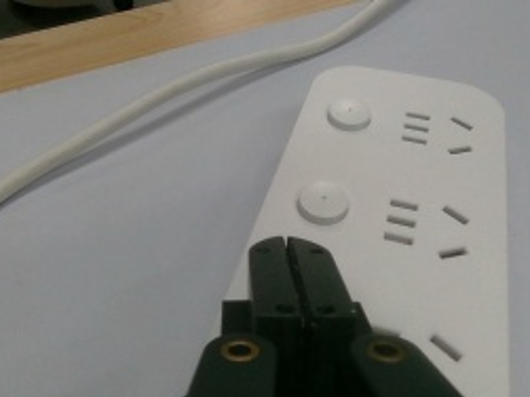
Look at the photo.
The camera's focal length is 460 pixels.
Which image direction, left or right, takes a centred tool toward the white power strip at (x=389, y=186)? Right
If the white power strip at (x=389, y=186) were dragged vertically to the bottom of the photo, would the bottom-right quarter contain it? Yes
